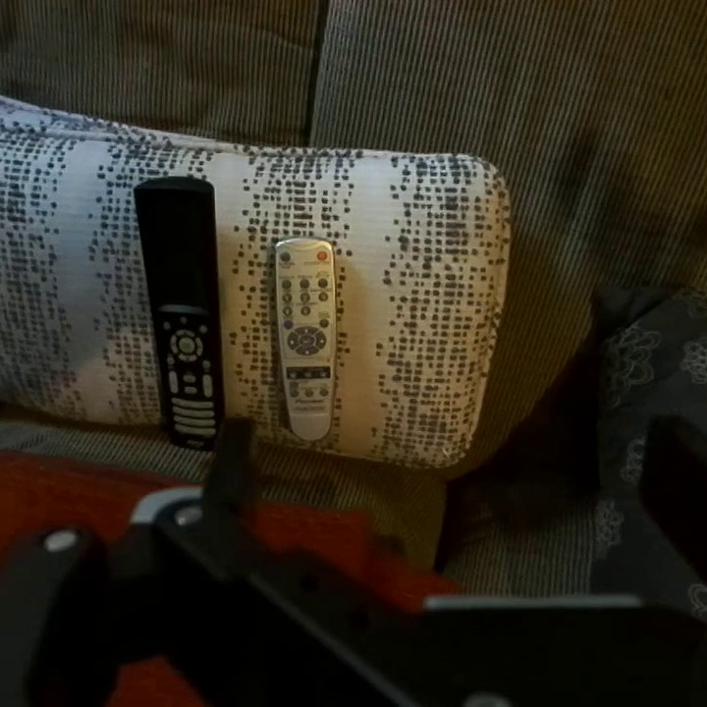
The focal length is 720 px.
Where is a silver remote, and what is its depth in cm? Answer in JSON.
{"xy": [301, 253], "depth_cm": 54.7}
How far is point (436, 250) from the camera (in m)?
0.559
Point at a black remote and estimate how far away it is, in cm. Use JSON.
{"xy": [176, 212], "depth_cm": 52.8}
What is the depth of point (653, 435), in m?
0.157
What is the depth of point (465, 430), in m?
0.613
